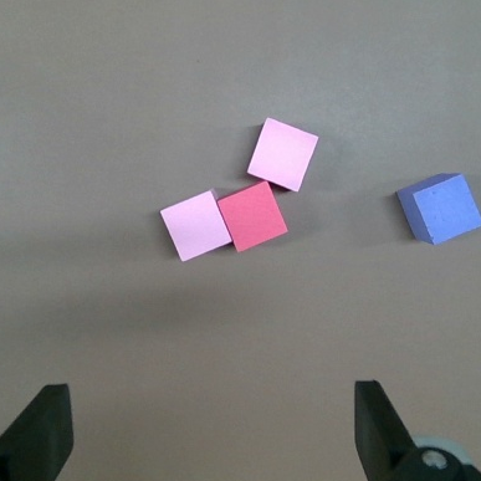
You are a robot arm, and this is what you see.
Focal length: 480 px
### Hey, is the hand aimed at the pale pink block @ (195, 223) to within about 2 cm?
Nope

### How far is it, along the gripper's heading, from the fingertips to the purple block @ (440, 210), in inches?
13.9 in

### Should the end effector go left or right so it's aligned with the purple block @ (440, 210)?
Right

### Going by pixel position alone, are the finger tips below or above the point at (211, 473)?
Above

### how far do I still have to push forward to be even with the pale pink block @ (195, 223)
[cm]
35.5 cm

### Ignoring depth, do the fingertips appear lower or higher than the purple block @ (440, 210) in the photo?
Lower

